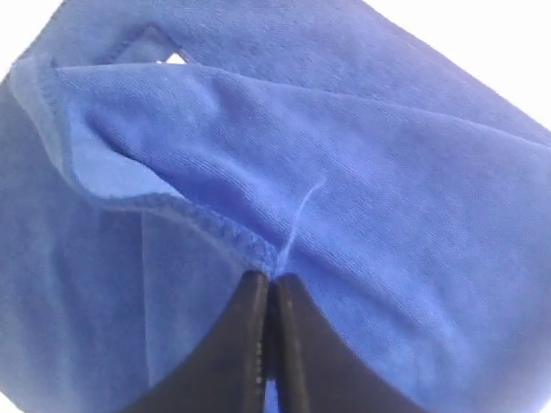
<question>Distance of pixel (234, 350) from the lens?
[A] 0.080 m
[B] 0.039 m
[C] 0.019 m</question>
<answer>[A] 0.080 m</answer>
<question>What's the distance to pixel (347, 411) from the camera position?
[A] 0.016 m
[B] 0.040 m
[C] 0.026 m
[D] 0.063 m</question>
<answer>[D] 0.063 m</answer>
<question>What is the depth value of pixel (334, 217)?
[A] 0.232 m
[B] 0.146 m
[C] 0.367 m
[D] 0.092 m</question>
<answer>[A] 0.232 m</answer>
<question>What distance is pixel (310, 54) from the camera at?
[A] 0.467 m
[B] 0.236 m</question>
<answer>[B] 0.236 m</answer>
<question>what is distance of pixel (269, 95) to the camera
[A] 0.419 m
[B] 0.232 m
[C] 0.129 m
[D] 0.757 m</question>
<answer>[B] 0.232 m</answer>
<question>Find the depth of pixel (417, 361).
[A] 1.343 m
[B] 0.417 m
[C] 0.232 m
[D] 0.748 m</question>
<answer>[C] 0.232 m</answer>
